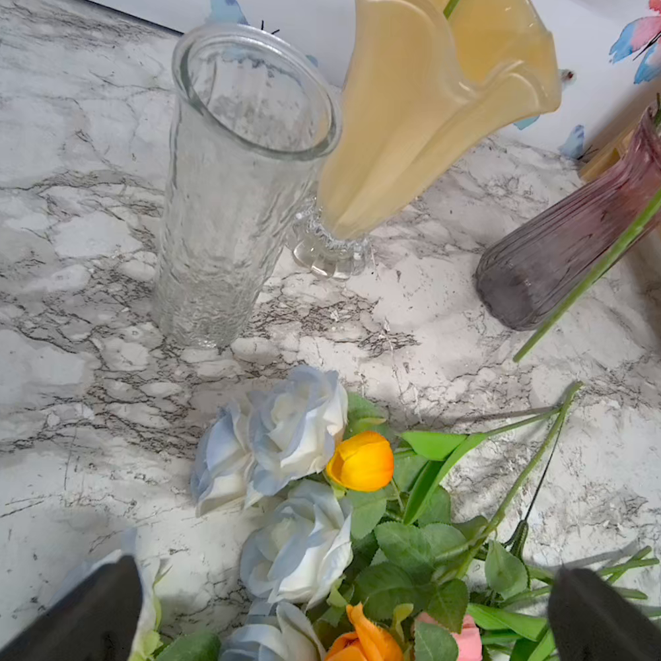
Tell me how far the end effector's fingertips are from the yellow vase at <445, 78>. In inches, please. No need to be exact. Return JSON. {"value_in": 9}
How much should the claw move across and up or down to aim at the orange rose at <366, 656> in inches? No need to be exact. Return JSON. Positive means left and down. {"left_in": 0, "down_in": 5}
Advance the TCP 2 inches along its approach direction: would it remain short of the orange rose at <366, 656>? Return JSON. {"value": true}
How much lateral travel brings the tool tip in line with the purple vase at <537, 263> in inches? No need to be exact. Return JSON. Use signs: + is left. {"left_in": -7}
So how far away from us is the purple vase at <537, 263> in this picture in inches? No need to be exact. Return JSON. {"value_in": 17}
